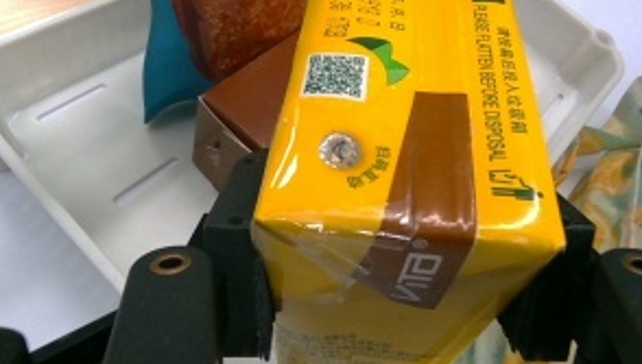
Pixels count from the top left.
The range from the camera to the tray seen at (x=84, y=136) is 22.2 cm.
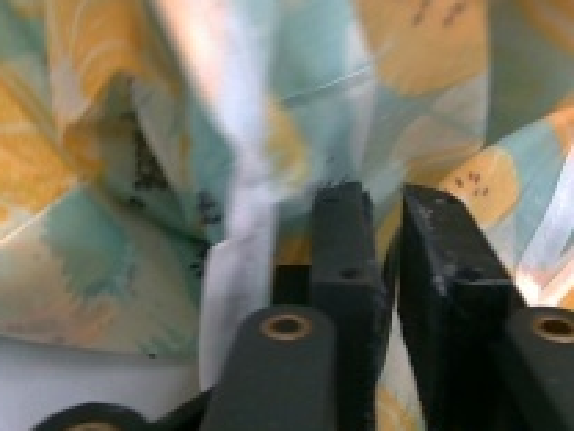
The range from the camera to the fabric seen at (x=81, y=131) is 9.8 cm.
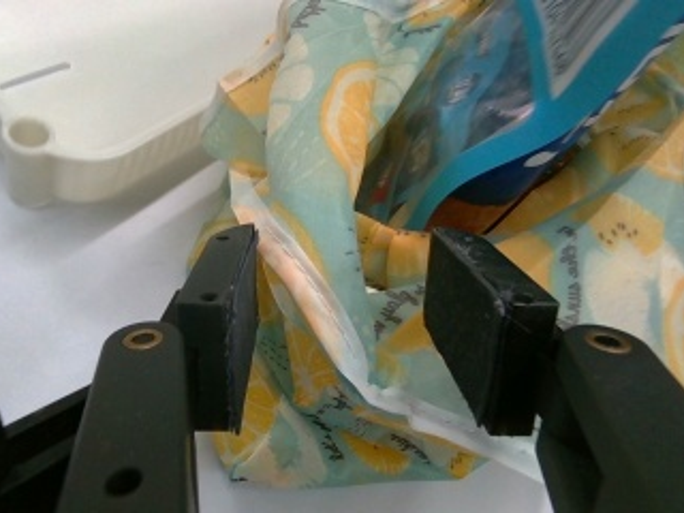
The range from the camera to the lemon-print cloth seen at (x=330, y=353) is 10.2 cm.
